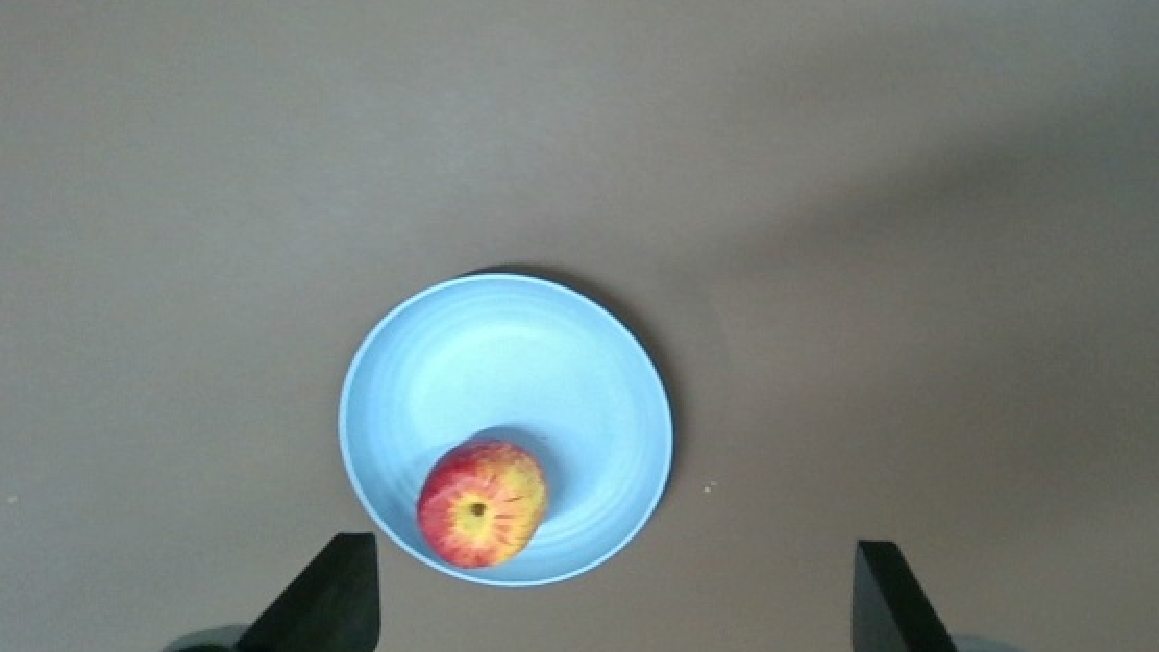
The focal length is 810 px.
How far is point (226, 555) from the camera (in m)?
0.53
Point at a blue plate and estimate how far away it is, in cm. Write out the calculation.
Position in the image: (503, 355)
Edge pixels: (389, 314), (622, 547)
Apparent size = √((622 - 389)² + (547 - 314)²) = 330 px
Real size ≈ 19.8 cm
Depth = focal length × real size / apparent size = 810 × 19.8 / 330 = 48.6 cm
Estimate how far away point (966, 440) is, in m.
0.50
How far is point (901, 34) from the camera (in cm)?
45.3
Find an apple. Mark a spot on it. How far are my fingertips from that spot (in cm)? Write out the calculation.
Where the fingertips would meet: pixel (618, 587), depth ≈ 16.4 cm
Apple: pixel (484, 492), depth ≈ 45.1 cm
Forward = object depth - fingertip depth = 45.1 - 16.4 = 28.7 cm
Right of the fingertips ≈ -9.3 cm
Down from the fingertips ≈ 5.6 cm
Total distance = √(forward² + right² + down²) = √(28.7² + (-9.3)² + 5.6²) = 30.7 cm
